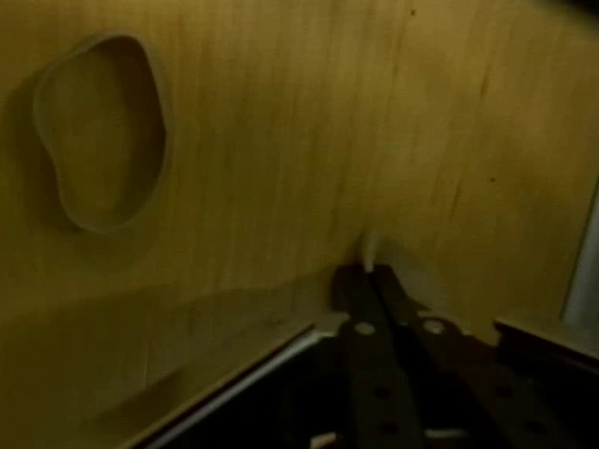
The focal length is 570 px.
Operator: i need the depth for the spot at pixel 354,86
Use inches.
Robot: It's 6.0 inches away.
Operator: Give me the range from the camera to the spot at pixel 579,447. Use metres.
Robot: That's 0.082 metres.
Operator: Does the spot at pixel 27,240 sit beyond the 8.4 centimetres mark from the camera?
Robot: Yes.
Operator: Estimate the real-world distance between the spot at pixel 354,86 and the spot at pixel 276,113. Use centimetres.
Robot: My estimate is 2.2 centimetres.
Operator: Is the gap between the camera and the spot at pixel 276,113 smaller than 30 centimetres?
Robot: Yes.
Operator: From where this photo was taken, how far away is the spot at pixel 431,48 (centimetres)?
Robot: That's 15.1 centimetres.
